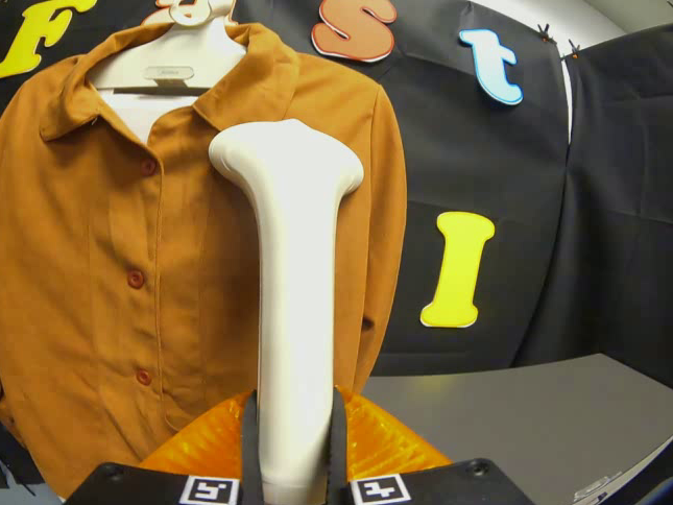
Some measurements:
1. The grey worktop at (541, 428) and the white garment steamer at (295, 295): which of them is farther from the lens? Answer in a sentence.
It would be the grey worktop.
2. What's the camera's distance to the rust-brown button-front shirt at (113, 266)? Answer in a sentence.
The camera is 22.2 centimetres from the rust-brown button-front shirt at (113, 266).
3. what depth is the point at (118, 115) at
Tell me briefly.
21.6 centimetres from the camera.
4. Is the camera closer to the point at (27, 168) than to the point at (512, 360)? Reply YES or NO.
YES
